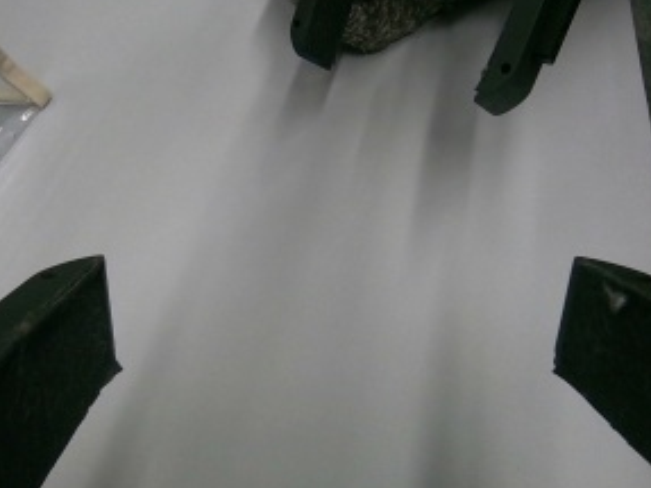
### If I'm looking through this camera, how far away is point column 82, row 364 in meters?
0.079

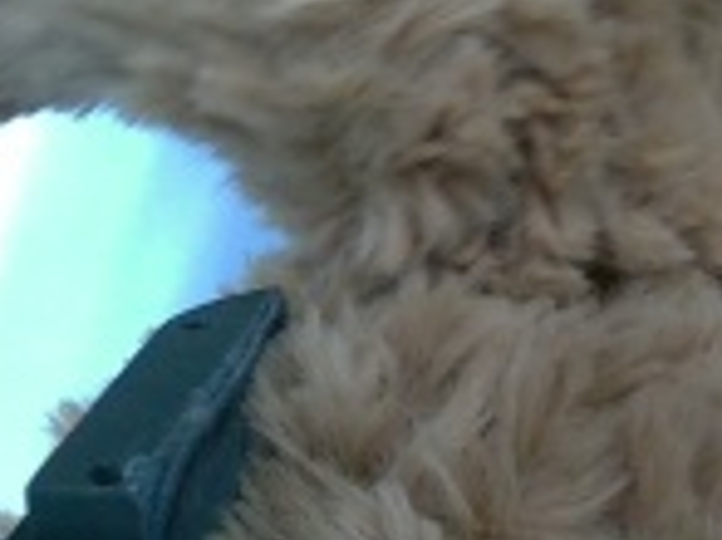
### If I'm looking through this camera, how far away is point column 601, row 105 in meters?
0.096

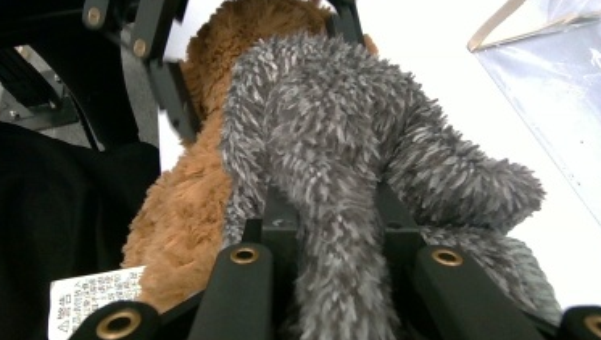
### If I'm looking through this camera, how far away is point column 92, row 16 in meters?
0.157

